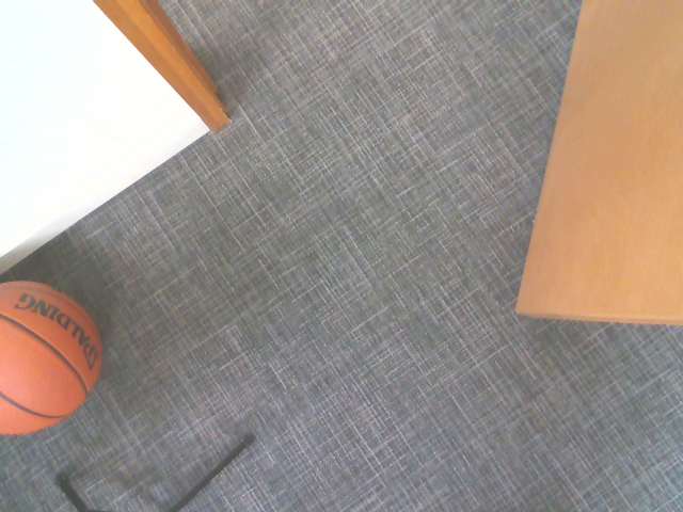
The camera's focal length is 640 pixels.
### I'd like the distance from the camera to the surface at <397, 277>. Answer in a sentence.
The distance from the camera to the surface at <397, 277> comes out to 1.117 m.

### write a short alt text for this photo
A basketball rests on a grey woven-look carpet, with wooden and white surfaces near the edges of the view.

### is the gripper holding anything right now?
No, nothing can be seen between the thin dark prongs at the bottom edge.

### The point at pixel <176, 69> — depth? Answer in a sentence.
The estimated depth of the point at pixel <176, 69> from the camera is 0.891 m.

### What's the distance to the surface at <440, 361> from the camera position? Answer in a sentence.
The surface at <440, 361> has a depth from the camera of 1.106 m.

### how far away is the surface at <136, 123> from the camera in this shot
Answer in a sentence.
Looking through the camera, the surface at <136, 123> is about 0.989 m away.

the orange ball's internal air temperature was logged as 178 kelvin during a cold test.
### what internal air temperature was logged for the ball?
178 kelvin

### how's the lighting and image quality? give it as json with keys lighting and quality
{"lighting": "bright, with the white surface washed out", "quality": "fairly clear but a bit grainy"}

